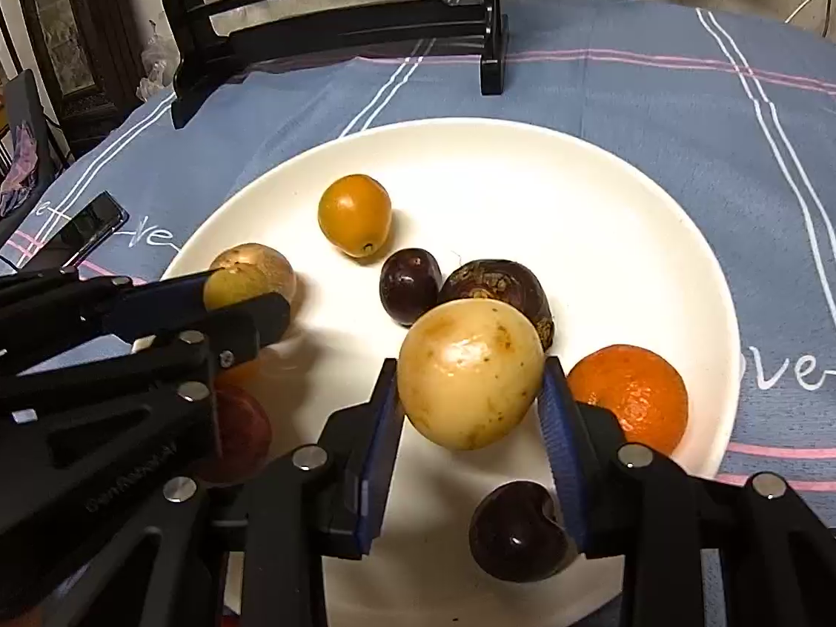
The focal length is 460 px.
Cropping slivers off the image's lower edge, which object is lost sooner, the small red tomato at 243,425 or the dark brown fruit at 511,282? the small red tomato
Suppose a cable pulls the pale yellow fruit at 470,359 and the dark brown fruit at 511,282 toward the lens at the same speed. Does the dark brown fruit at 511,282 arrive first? no
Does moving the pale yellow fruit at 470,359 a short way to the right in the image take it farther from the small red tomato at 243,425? yes
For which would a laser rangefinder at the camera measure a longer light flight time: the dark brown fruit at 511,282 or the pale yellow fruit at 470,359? the dark brown fruit
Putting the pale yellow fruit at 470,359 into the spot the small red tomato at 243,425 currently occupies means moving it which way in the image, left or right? left
